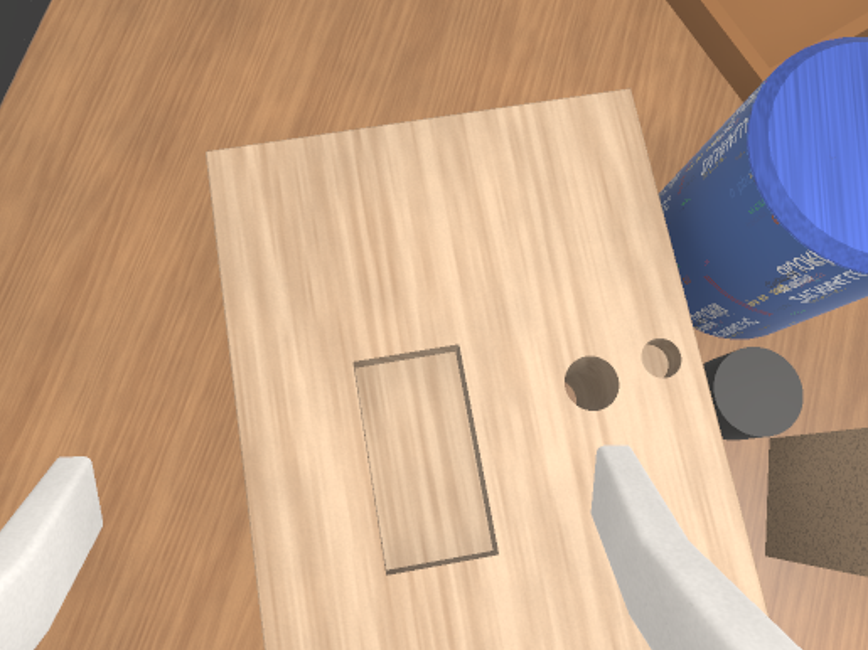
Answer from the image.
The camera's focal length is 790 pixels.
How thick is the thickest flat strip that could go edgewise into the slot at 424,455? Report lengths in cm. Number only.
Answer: 3.5
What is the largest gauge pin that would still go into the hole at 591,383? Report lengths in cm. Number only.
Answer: 1.8
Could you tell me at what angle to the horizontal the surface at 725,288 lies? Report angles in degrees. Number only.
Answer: 90
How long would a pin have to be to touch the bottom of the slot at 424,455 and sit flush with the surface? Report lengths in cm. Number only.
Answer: 1.5
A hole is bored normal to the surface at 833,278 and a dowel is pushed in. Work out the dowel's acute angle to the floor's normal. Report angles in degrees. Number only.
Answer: 90
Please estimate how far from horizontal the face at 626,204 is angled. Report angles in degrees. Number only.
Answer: 0
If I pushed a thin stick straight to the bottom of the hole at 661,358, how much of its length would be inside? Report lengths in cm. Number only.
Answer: 1.3
